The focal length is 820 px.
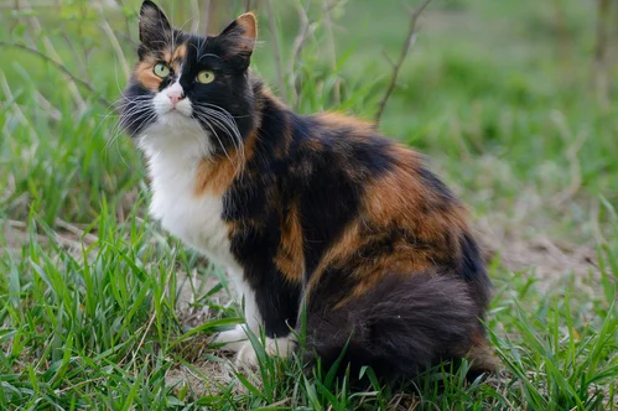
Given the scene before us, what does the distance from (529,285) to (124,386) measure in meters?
1.75

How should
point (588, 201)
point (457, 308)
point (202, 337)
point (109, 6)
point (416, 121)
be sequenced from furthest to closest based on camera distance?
point (416, 121)
point (588, 201)
point (109, 6)
point (202, 337)
point (457, 308)

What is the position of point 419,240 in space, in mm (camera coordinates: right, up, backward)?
(344, -110, -2565)

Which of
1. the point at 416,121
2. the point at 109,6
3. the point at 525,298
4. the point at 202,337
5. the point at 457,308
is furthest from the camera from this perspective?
the point at 416,121

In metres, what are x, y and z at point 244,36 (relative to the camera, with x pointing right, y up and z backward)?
(-0.20, 0.52, -2.49)

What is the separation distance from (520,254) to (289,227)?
1.93 metres

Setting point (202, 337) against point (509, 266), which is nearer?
point (202, 337)

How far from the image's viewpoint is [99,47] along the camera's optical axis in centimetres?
398

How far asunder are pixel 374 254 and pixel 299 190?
31 centimetres

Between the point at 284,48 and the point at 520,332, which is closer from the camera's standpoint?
the point at 520,332

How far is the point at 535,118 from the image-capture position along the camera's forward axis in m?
6.27

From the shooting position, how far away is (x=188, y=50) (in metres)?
2.45

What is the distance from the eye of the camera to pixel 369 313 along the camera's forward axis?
238 cm

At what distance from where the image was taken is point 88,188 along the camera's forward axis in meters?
3.63

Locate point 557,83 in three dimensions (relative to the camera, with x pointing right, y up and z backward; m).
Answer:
(2.43, 1.19, -8.00)

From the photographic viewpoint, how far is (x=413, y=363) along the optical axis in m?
2.34

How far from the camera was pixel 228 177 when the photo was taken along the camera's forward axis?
2.54m

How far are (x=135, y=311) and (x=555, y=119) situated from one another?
13.9 ft

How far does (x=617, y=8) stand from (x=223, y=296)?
5.49 metres

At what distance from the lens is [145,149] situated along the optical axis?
2.69 meters

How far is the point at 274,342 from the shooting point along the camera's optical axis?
2.61 meters

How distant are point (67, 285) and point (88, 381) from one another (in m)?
0.46

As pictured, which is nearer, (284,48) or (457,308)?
(457,308)
